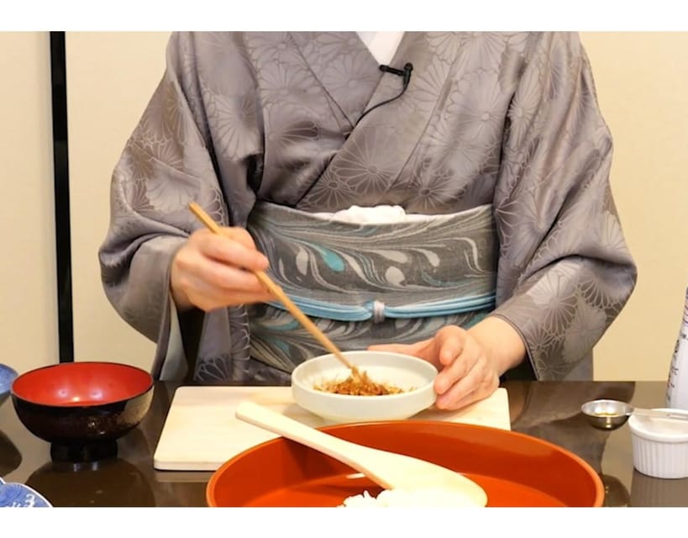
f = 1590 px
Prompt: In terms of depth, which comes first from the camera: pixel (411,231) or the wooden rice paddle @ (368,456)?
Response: wooden rice paddle @ (368,456)

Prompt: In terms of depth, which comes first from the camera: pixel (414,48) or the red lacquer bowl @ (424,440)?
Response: red lacquer bowl @ (424,440)

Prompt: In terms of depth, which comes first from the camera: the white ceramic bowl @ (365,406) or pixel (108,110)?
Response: white ceramic bowl @ (365,406)

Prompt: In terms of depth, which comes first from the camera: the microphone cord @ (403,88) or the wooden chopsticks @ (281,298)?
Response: wooden chopsticks

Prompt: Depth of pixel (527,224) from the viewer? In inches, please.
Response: 69.7

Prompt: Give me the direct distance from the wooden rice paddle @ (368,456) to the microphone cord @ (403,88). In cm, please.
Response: 57.6

